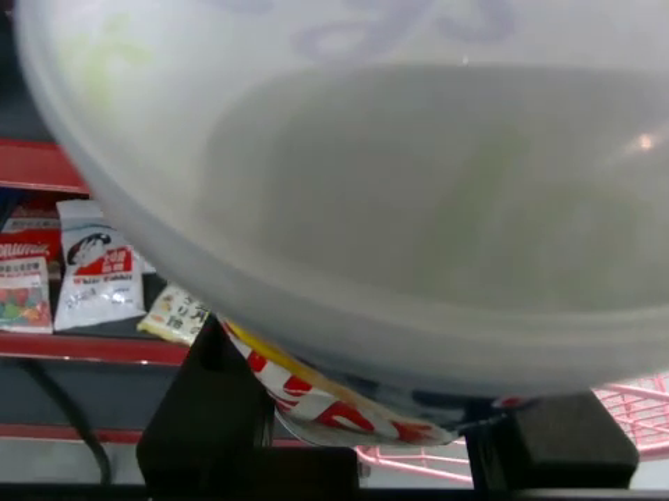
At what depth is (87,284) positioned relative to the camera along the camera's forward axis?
0.72m

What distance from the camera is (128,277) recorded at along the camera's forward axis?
731 mm

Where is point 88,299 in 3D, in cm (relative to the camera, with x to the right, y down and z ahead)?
(-38.6, 7.8, 71.4)

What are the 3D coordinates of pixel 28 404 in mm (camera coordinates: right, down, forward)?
(-680, 343, 1007)

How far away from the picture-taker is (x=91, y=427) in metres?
1.00

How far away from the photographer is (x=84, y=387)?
3.400ft

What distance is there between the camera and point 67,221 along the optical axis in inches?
29.72

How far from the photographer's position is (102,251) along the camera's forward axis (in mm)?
738

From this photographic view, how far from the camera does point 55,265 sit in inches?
28.70

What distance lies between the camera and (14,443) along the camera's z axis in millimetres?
1025

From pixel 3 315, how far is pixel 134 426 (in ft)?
1.41

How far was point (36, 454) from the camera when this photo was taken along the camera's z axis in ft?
3.35

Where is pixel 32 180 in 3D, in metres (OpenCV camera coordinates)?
(-0.253, -0.059, 0.379)

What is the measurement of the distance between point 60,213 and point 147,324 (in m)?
0.25
